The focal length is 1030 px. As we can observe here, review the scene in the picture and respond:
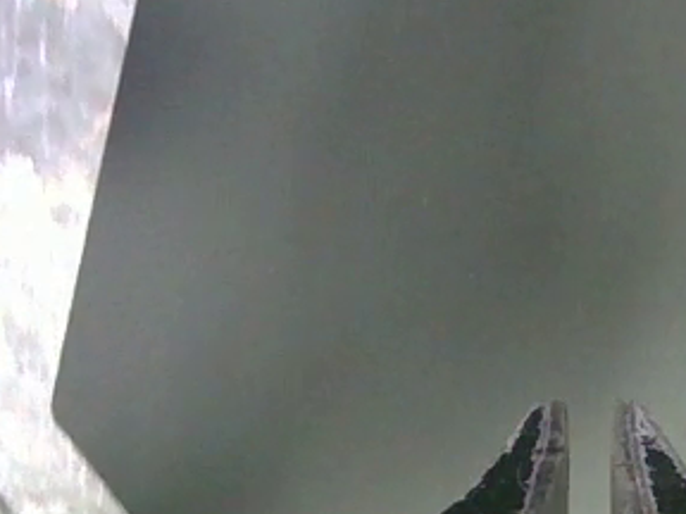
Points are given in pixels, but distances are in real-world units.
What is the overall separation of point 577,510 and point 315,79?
12.3 centimetres

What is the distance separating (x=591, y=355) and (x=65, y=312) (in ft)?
0.71

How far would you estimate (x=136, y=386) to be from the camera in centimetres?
33.8

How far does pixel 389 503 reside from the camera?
0.831ft

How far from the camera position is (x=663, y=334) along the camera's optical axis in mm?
189

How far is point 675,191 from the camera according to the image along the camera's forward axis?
185 mm

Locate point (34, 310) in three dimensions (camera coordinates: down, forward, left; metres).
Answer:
(0.019, 0.387, 0.101)

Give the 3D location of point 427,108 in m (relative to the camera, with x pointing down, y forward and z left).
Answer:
(-0.033, 0.234, -0.020)

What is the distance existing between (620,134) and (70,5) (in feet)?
0.70

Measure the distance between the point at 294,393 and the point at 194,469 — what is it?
0.06 meters

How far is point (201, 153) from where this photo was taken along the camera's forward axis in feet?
0.99

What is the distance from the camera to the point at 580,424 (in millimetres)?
206

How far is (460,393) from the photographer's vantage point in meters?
0.23

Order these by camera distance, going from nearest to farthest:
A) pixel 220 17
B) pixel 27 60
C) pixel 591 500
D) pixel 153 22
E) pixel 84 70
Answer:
pixel 591 500 → pixel 220 17 → pixel 153 22 → pixel 84 70 → pixel 27 60

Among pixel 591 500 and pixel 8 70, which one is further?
pixel 8 70

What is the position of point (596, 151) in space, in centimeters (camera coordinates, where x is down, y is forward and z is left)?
(-2.1, 19.9, -5.0)

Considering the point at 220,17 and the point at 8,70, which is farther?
the point at 8,70

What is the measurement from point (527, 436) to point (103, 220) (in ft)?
0.79

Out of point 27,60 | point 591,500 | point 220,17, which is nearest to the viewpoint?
point 591,500

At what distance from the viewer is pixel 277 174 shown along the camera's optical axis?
0.28m

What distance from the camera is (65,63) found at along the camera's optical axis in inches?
13.99
